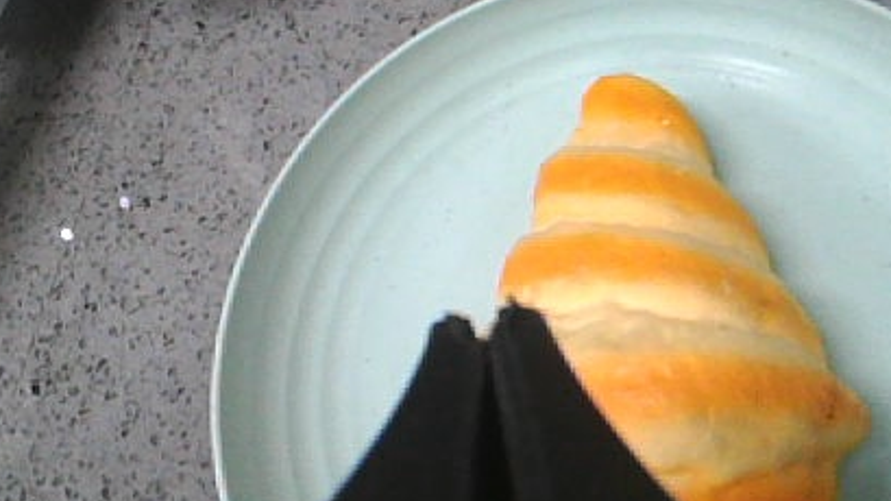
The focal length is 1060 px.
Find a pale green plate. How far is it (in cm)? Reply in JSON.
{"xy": [382, 258], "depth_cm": 27.5}
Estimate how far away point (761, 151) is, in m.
0.273
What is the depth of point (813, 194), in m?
0.265
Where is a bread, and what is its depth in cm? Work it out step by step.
Position in the image: (685, 303)
Edges: (551, 155), (839, 488)
Size in pixels = √((839 - 551)² + (488 - 155)²) = 440 px
Real size ≈ 9.3 cm
Distance = focal length × real size / size in pixels = 1060 × 9.3 / 440 = 22.4 cm
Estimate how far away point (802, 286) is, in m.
0.254
